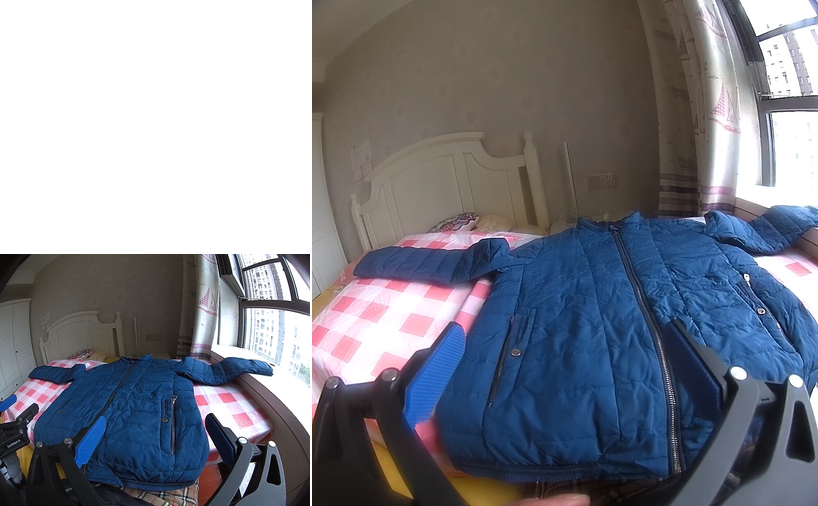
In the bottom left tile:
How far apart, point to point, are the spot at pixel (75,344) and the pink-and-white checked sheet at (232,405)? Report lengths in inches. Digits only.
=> 68.0
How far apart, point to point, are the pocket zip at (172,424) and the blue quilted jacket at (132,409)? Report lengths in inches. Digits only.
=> 4.1
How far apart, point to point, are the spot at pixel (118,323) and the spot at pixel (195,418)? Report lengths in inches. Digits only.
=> 51.5
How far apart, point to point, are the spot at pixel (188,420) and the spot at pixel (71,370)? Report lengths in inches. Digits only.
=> 23.0
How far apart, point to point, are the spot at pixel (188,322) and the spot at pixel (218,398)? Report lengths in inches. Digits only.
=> 34.9
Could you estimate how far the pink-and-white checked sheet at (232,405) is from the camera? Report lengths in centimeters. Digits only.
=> 31.5
